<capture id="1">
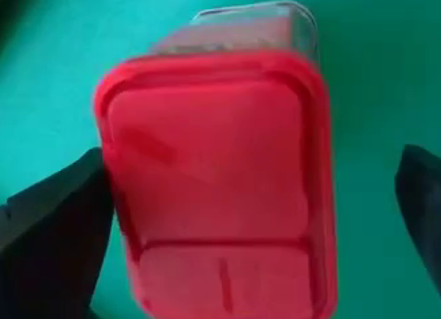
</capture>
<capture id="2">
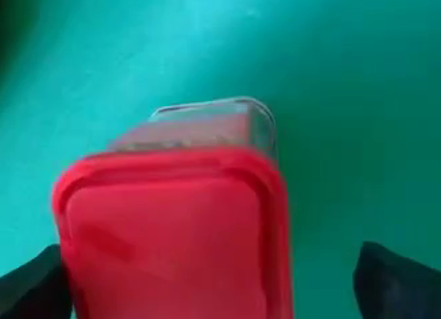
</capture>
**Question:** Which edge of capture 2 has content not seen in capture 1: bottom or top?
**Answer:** Top

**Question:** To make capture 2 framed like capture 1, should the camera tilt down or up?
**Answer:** Down

